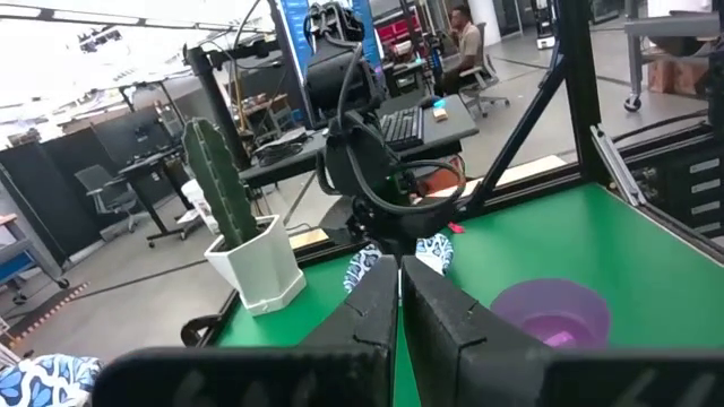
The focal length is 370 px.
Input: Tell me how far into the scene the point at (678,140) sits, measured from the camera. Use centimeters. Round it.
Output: Roughly 68 cm
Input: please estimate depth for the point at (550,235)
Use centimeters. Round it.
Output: Roughly 59 cm
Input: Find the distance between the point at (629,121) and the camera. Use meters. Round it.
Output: Roughly 2.99 m
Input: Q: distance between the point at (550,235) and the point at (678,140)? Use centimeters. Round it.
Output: Roughly 34 cm
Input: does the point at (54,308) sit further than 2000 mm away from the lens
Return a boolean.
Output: True
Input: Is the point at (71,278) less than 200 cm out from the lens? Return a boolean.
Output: False
